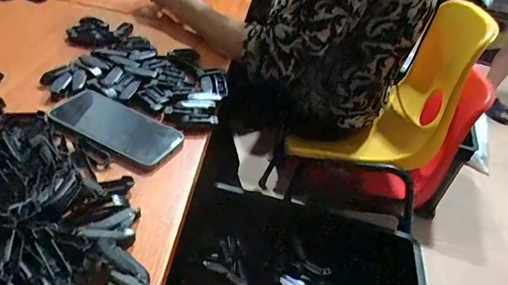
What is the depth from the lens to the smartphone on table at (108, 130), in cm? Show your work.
Edges: (62, 102), (171, 156)
Actual size across the view ≈ 15.6 cm
Apparent size = sqrt((171 - 62)^2 + (156 - 102)^2) = 122 px
Focal length ≈ 410 px
Depth = focal length * actual size / apparent size = 410 * 15.6 / 122 = 52.4 cm
